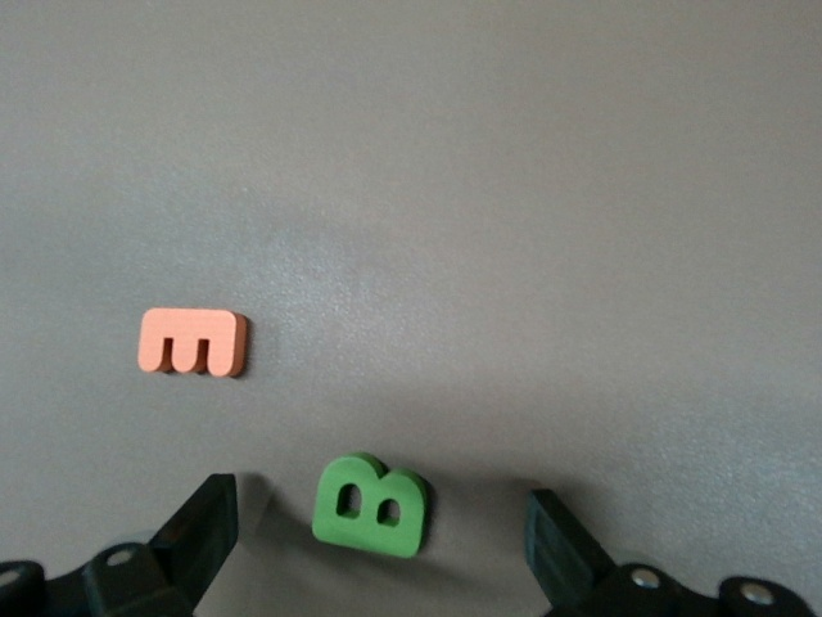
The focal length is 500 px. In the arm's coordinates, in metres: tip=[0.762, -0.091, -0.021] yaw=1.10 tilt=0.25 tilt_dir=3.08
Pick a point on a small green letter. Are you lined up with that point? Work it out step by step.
Small green letter: at (366, 527)
Going straight down, the gripper lands at: (383, 502)
Error right in the image ≈ 0.000 m
Error up in the image ≈ -0.001 m
Image right, in the arm's axes = (cos(yaw), sin(yaw)) = (cos(1.10), sin(1.10)) = (0.454, 0.891)
Image up, in the arm's axes = (-sin(yaw), cos(yaw)) = (-0.891, 0.454)
Move = error right × image right + error up × image up = 0.000 × (0.454, 0.891) + (-0.001) × (-0.891, 0.454) = (0.001, 0.000) m
Target = tip + move = (0.762, -0.091) + (0.001, 0.000) = (0.763, -0.091) m
Length of the move = √(0.001² + 0.000²) = 0.001 m
Lined up (within 0.02 m)? 0.001 < 0.02, so yes
